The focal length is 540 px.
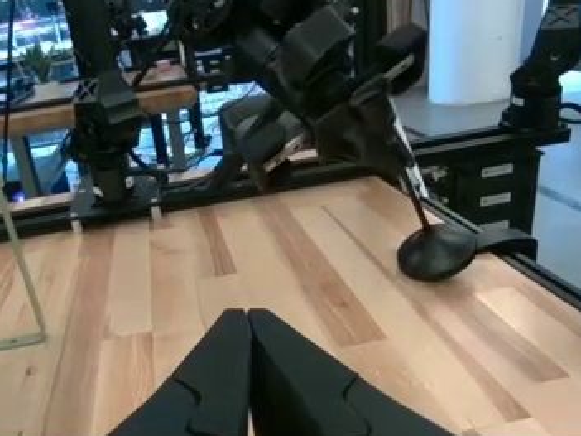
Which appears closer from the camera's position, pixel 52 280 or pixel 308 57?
pixel 308 57

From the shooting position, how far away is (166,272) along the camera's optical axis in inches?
22.60

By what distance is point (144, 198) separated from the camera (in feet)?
2.399

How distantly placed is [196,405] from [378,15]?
72.0cm

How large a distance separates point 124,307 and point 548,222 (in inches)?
91.15

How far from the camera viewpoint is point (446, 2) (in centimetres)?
371.7

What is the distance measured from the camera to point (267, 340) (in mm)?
89

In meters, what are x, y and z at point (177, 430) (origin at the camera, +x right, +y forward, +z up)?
(-0.013, 0.058, -0.024)

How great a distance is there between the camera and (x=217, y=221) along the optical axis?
2.301 ft

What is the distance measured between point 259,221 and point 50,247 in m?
0.279

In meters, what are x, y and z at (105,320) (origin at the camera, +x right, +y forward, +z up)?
(-0.177, 0.488, -0.098)

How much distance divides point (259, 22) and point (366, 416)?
1.520 ft

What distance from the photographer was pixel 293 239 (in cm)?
62.7

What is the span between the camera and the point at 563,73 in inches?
31.84

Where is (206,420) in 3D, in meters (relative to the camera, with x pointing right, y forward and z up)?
(-0.010, 0.061, -0.024)

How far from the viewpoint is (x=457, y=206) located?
845 mm

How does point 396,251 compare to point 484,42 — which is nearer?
point 396,251

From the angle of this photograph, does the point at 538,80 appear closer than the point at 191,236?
No

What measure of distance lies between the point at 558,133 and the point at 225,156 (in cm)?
47.9

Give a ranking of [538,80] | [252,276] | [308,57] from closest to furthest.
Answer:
[308,57], [252,276], [538,80]

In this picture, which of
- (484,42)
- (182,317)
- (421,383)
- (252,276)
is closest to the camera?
(421,383)

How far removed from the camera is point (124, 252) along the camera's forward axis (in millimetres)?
633

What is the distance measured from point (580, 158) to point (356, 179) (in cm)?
278.7
